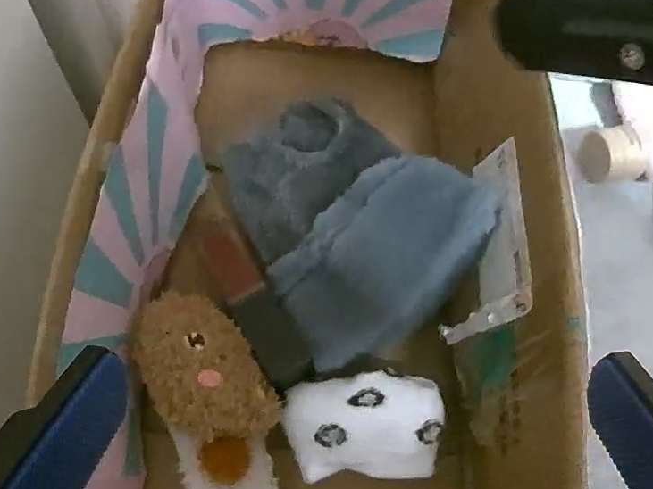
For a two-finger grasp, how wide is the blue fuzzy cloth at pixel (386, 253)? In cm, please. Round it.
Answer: Roughly 6 centimetres.
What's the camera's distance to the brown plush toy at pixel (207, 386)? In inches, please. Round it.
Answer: Roughly 8 inches.
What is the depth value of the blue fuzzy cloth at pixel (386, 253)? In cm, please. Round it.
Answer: Roughly 23 centimetres.
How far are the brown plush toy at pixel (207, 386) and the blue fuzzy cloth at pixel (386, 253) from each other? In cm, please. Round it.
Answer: Roughly 9 centimetres.
